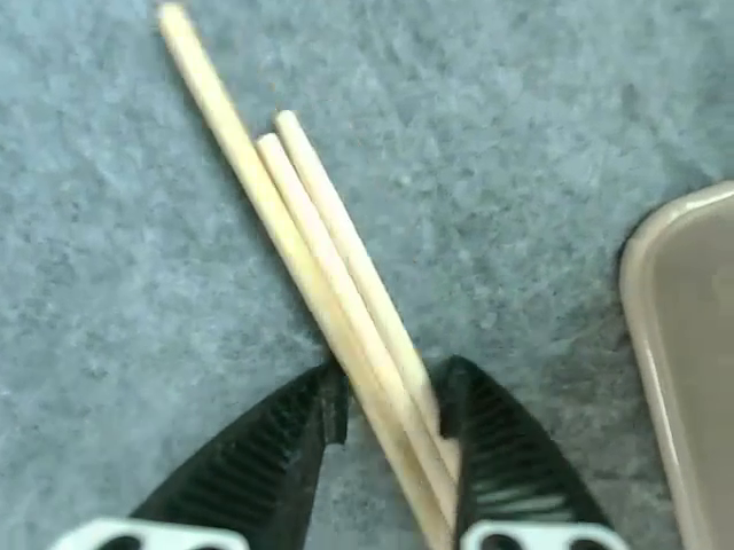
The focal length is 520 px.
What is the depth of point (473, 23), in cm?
10.8
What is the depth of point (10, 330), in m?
0.11
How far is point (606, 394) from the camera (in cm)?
12.8
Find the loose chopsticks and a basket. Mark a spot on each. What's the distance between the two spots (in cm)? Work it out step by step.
Loose chopsticks: at (321, 251), depth: about 10.9 cm
Basket: at (687, 344), depth: about 11.6 cm
Offset across the image: about 8.4 cm
Depth offset = 11.6 - 10.9 = 0.7 cm
Straight-line distance = sqrt(offset across the image^2 + depth offset^2) = sqrt(8.4^2 + 0.7^2) = 8.4 cm
